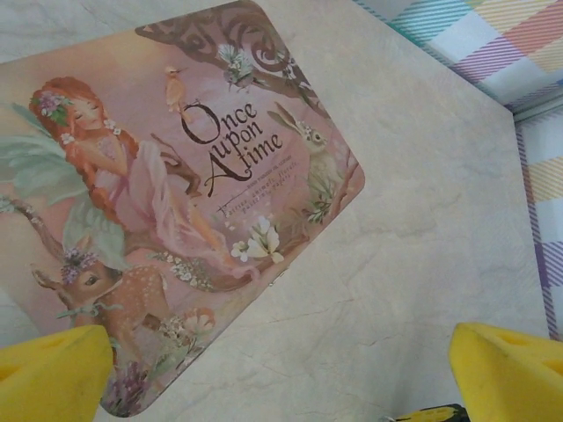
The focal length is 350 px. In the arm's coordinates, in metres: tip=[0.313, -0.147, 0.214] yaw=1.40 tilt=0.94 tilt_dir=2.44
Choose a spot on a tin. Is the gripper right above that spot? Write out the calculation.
Tin: pixel (176, 176)
Where the gripper would land: (160, 334)
Offset right in the image ≈ 0.000 m
Offset up in the image ≈ 0.088 m
Image right, in the arm's axes = (cos(yaw), sin(yaw)) = (cos(1.40), sin(1.40)) = (0.170, 0.985)
Image up, in the arm's axes = (-sin(yaw), cos(yaw)) = (-0.985, 0.170)
Move = offset right × image right + offset up × image up = 0.000 × (0.170, 0.985) + 0.088 × (-0.985, 0.170) = (-0.087, 0.015) m
Goal = tip + move = (0.313, -0.147) + (-0.087, 0.015) = (0.226, -0.132) m
Distance to move = √((-0.087)² + 0.015²) = 0.088 m
Lined up (within 0.02 m)? 0.088 ≥ 0.02, so no
